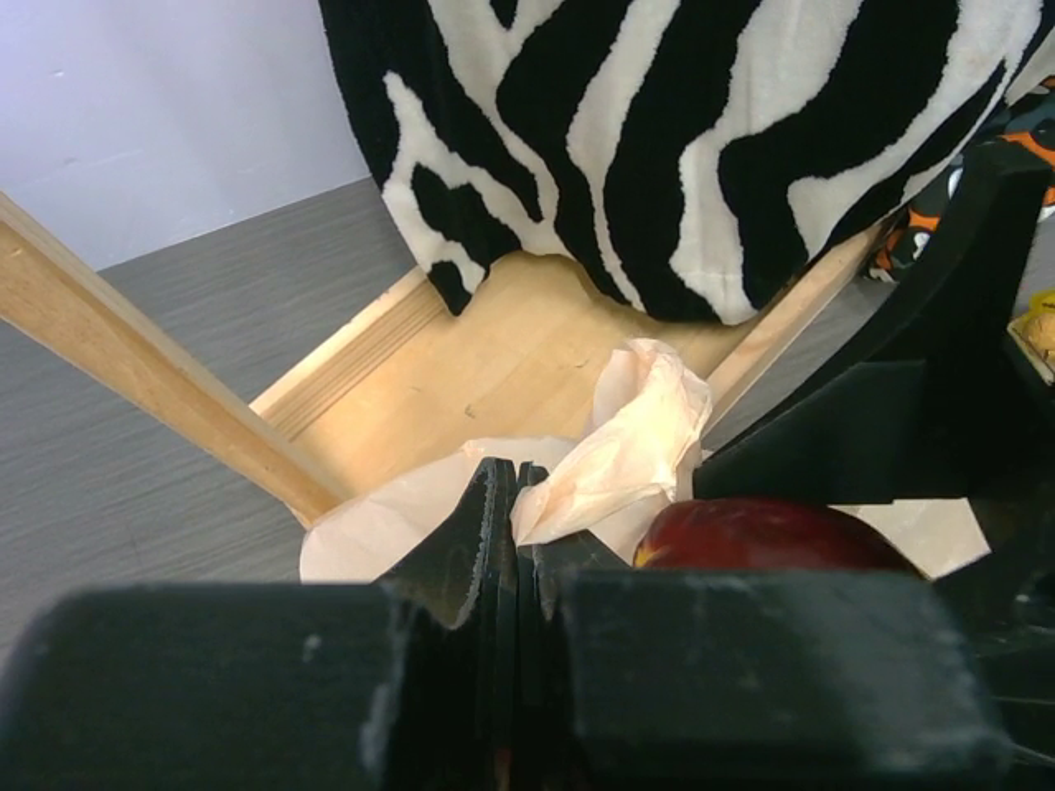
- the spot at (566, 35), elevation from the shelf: 8.5 in
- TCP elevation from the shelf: 11.4 in
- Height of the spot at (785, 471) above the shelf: 9.7 in
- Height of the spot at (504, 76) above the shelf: 7.3 in
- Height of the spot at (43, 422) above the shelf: 0.0 in
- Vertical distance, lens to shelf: 17.0 in
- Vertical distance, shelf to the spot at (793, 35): 8.5 in
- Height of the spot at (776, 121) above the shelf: 6.8 in
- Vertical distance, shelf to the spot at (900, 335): 11.3 in
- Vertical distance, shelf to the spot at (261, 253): 0.0 in
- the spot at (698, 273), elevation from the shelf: 2.5 in
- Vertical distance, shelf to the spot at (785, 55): 8.1 in
